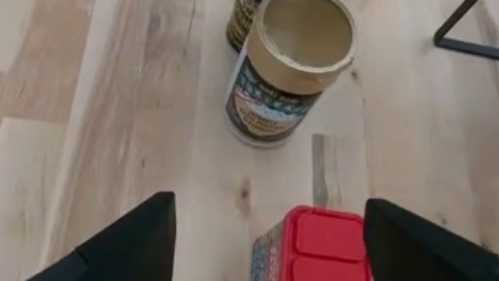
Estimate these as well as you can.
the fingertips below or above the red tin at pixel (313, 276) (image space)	Above
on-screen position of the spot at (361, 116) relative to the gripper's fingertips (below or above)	Above
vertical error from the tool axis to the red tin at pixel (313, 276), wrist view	Down by 3in
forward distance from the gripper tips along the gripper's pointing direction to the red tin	4in
